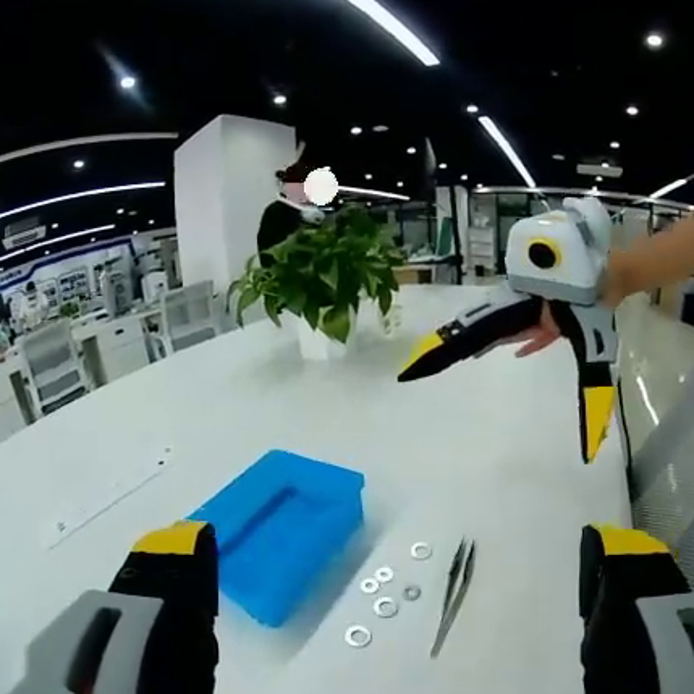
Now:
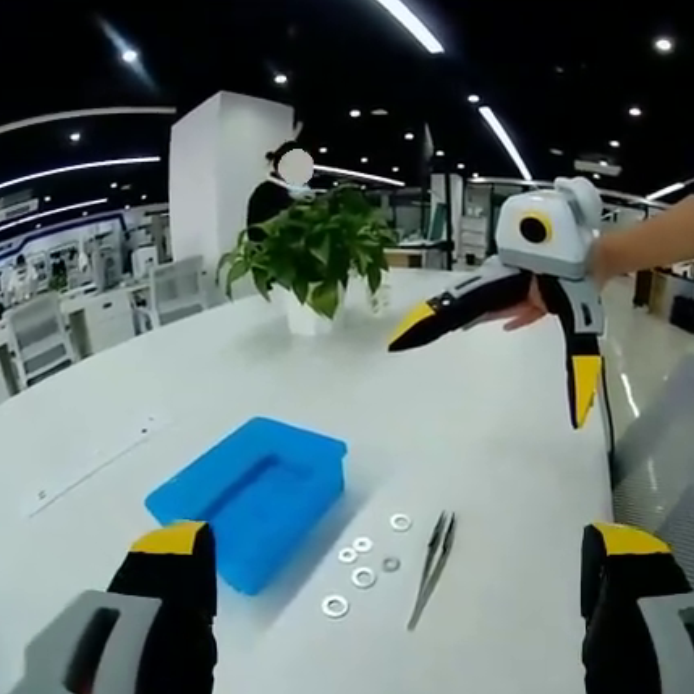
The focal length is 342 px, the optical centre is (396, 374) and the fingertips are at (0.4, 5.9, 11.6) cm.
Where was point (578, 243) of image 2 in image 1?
[588, 267]
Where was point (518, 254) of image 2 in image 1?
[528, 280]
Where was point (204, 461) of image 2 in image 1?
[225, 494]
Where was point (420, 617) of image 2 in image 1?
[443, 644]
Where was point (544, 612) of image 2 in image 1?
[562, 634]
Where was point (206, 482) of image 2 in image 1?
[227, 515]
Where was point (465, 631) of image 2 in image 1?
[486, 657]
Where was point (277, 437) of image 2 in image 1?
[295, 469]
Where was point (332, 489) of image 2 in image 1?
[351, 520]
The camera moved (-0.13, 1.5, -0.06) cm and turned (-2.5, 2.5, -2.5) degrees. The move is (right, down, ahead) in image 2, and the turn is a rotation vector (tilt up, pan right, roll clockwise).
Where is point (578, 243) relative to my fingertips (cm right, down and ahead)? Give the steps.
In image 1: (588, 267)
Lens distortion: too large to triangulate
Estimated depth ≈ 22.0 cm
Right of the camera ≈ 13.8 cm
Down from the camera ≈ -10.0 cm
From the fingertips = (right, down, depth) - fingertips = (13.8, -10.0, 22.0) - (0.4, 5.9, 11.6) = (13.4, -15.9, 10.4) cm
Would closing now pinch that exact spot? no
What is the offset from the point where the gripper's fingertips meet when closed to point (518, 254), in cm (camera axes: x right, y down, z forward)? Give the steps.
In image 1: (528, 280)
Lens distortion: too large to triangulate
Estimated depth ≈ 25.9 cm
Right of the camera ≈ 10.1 cm
Down from the camera ≈ -10.0 cm
From the fingertips = (right, down, depth) - fingertips = (10.1, -10.0, 25.9) - (0.4, 5.9, 11.6) = (9.7, -15.9, 14.3) cm
Would closing now pinch that exact spot? no
